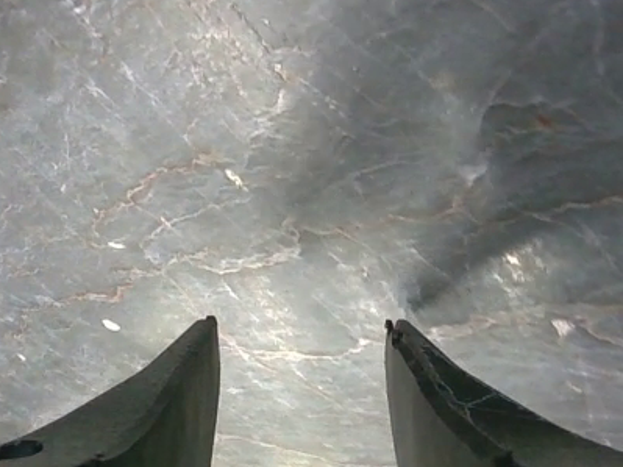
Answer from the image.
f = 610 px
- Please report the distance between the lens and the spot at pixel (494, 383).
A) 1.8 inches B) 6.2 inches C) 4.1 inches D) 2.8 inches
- B
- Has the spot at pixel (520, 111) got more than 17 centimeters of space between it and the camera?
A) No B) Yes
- A
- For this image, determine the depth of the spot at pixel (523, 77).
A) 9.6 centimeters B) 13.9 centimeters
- A
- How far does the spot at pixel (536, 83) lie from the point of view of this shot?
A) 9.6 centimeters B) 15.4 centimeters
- A
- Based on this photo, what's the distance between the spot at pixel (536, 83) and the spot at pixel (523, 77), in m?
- 0.002 meters
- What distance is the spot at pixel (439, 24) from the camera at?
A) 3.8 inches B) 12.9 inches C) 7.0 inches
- A
